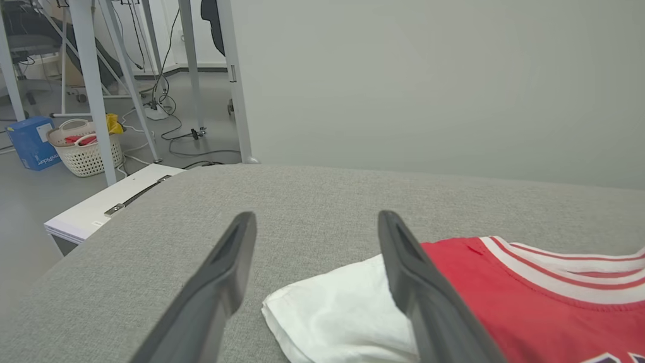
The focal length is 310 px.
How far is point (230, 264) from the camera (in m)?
0.080
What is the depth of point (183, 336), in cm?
6.3
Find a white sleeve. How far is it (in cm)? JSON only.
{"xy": [339, 326], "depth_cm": 20.5}
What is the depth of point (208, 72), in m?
2.875
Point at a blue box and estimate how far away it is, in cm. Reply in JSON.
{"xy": [28, 131], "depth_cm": 124.9}
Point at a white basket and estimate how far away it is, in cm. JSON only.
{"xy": [81, 158], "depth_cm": 121.3}
